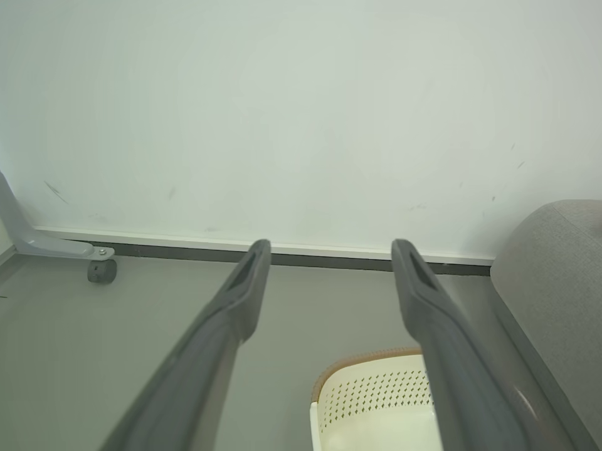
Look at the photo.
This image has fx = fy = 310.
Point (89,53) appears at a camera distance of 0.562 meters.
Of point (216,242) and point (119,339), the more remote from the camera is point (216,242).
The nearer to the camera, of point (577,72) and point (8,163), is point (577,72).
